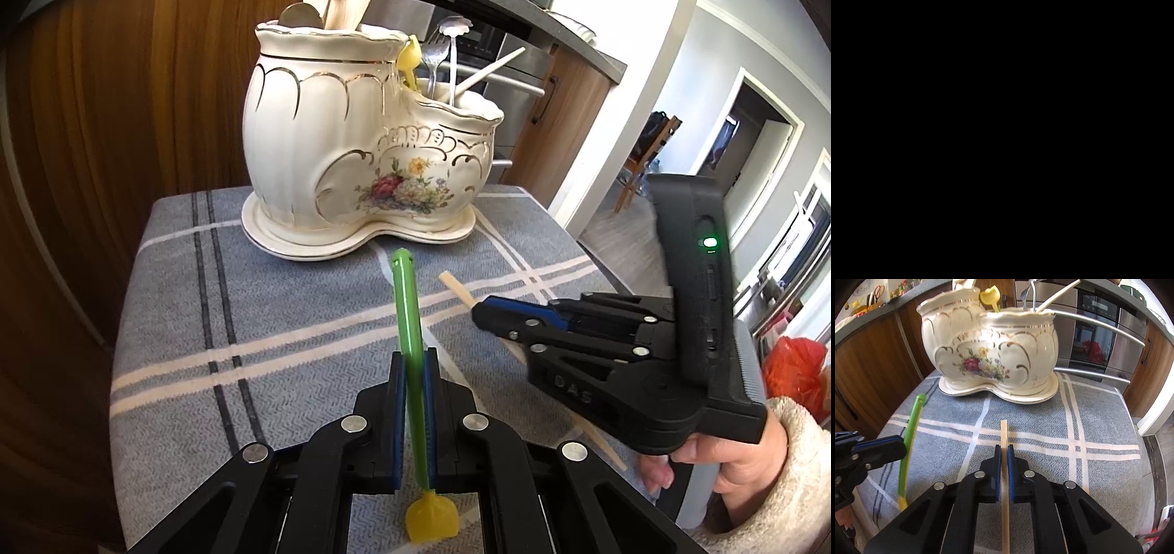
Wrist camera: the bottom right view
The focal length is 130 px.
how far behind the green utensil @ (909, 431), depth-wise, is the thin wooden stick @ (1004, 469) in mm? Return JSON.
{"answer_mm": 23}

how far behind the surface at (1008, 421), depth-wise, is the surface at (1069, 366) in mm? Return JSON.
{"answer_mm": 286}

how far behind the surface at (1007, 309), depth-wise, is the surface at (1092, 346) in mm? Return JSON.
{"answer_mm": 931}

how far behind the surface at (910, 429), depth-wise, is the surface at (926, 344) in mm? Return JSON.
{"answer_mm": 27}

please estimate depth for the surface at (1110, 450)
Measure in mm. Return JSON.
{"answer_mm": 117}

